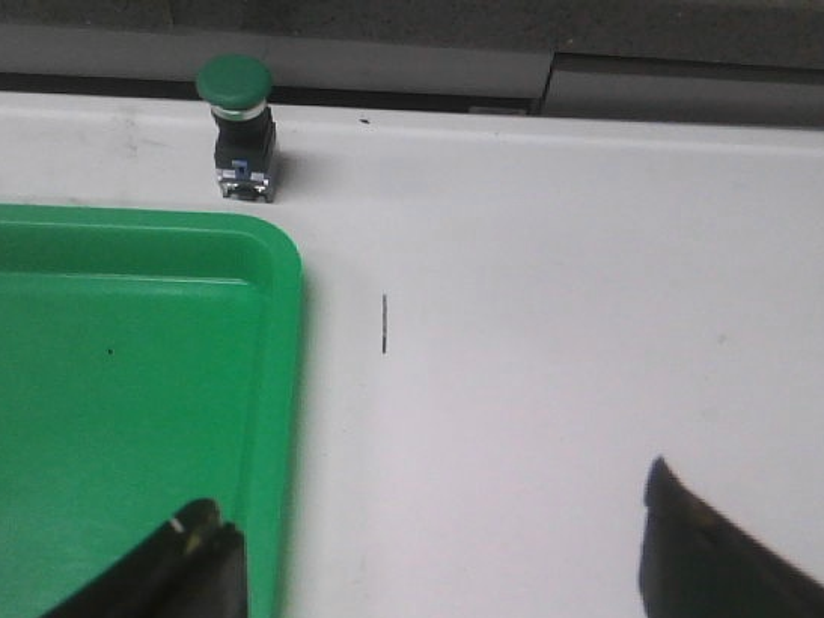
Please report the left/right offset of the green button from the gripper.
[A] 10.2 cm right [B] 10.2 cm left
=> B
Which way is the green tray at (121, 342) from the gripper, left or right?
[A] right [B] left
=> B
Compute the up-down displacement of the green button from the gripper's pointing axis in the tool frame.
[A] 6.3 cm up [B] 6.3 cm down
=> A
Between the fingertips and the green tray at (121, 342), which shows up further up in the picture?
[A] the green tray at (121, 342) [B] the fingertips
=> A
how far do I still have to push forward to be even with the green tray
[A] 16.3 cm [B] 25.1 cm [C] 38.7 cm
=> B
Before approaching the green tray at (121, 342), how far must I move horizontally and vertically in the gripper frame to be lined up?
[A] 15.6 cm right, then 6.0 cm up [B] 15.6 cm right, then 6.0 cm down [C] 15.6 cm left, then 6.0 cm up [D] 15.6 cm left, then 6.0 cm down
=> D
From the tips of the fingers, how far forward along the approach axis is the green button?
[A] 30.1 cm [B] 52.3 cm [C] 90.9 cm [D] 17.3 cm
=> A
